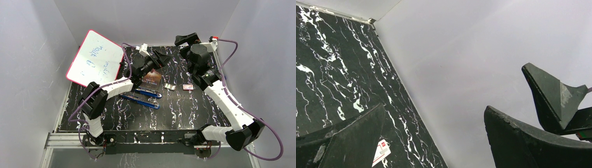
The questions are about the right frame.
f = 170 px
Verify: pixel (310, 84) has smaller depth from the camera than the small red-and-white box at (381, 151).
yep
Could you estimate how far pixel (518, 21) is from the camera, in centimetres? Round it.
54 cm
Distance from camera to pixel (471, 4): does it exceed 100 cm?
nope
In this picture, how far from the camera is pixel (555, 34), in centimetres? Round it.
51 cm
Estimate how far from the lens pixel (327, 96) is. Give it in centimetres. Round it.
35 cm
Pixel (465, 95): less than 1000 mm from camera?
yep
